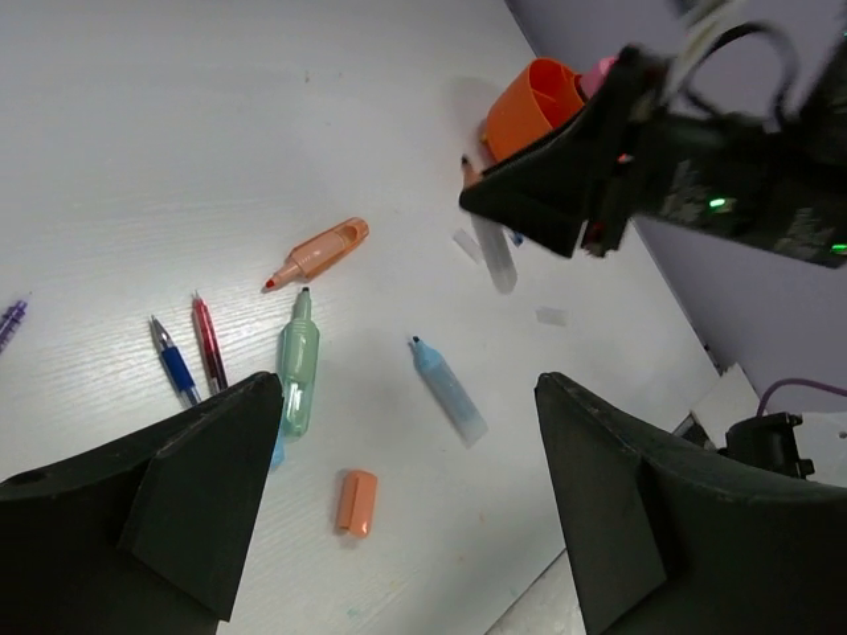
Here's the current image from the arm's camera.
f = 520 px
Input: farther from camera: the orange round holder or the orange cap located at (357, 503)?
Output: The orange round holder.
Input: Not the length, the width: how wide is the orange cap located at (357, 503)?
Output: Approx. 2.4 centimetres.
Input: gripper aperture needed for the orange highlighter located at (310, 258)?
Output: Approx. 2.7 centimetres.
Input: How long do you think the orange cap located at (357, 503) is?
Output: Approx. 4.1 centimetres.
